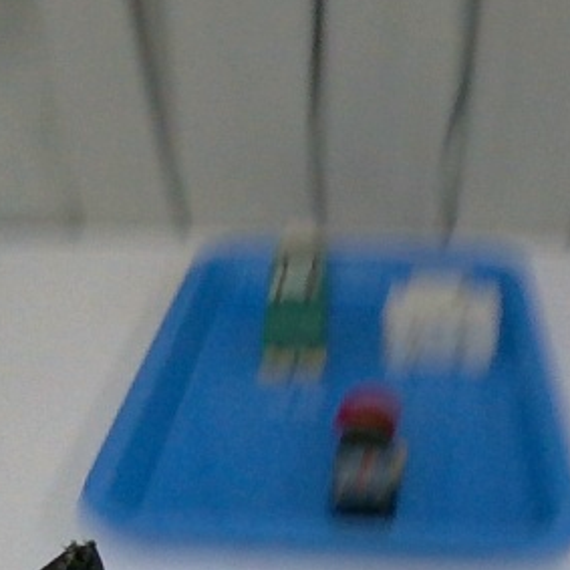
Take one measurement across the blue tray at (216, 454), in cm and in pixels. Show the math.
Actual size ≈ 26.2 cm
Opposite edges: (130, 392), (555, 402)
Size in the image = √((555 - 130)² + (402 - 392)²) = 425 px
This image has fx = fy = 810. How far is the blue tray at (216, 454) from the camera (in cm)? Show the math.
Distance = focal length × actual size / size in the image = 810 × 26.2 / 425 = 49.9 cm
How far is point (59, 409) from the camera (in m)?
0.54
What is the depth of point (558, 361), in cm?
58.4
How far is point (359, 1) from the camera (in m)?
0.59
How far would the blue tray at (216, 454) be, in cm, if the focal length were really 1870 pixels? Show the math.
Distance = focal length × actual size / size in the image = 1870 × 26.2 / 425 = 115.3 cm
